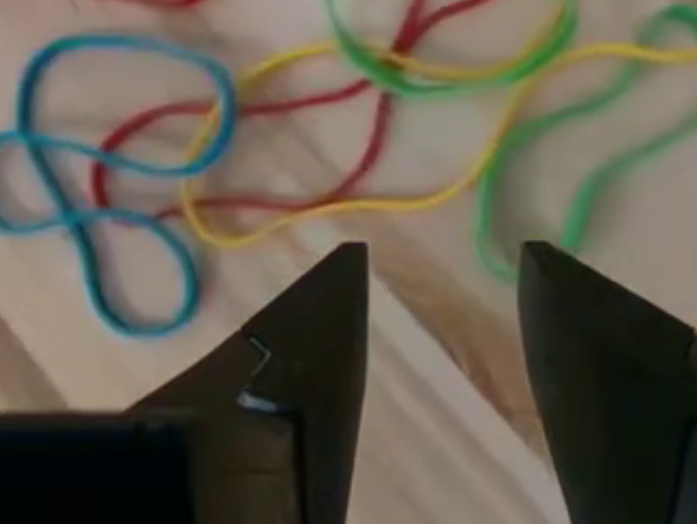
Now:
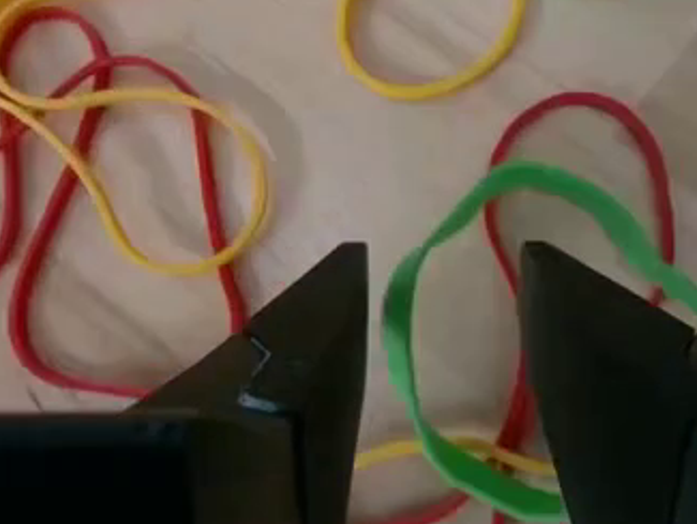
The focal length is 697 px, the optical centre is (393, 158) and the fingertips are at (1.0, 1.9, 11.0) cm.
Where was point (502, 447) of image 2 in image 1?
[394, 52]
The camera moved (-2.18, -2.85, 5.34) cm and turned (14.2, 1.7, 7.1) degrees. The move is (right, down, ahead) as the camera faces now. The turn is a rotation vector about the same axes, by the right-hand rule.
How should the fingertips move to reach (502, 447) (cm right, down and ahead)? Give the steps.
In image 1: (394, 52)
Lens distortion: small
With the camera's turn undone = (394, 52) rotated by (-14.2, -1.7, -7.1) degrees = (371, 227)
Parallax in y = 227 - 447 = -220 px
Pixels from centre = 227 - 158 = 69 px
Depth = (focal length × move down - pixels from centre × move ahead) / parallax = (697 × (-2.85) - 69 × 5.34) / (-220) = (-1986.45 - 368.46) / (-220) = -2354.91 / (-220) = 10.7 cm
Right of the camera = (x - centre x) × depth / focal length = (502 - 393) × 10.7 / 697 = 1.7 cm
Down from the camera = (y - centre y) × depth / focal length = (447 - 158) × 10.7 / 697 = 4.4 cm
Offset = (right, down, depth) - fingertips = (1.7, 4.4, 10.7) - (1.0, 1.9, 11.0) = (0.7, 2.5, -0.3) cm
Would closing now pinch that exact spot? no
